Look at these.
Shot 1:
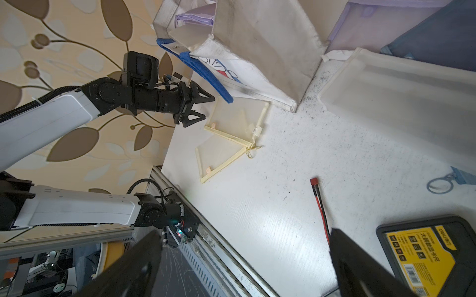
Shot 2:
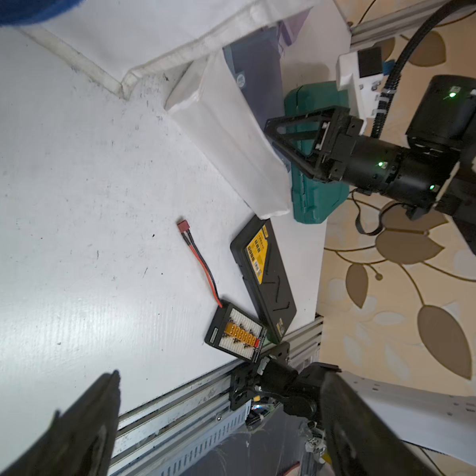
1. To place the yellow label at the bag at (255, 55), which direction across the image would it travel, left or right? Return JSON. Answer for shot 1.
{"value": "left"}
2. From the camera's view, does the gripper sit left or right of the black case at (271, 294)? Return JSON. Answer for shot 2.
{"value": "left"}
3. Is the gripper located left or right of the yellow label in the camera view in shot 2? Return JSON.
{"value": "left"}
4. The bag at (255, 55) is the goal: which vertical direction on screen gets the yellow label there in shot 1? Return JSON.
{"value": "up"}
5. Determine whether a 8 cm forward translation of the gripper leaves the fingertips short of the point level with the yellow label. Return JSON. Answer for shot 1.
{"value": false}
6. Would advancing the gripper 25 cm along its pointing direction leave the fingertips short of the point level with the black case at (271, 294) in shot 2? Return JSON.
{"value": true}
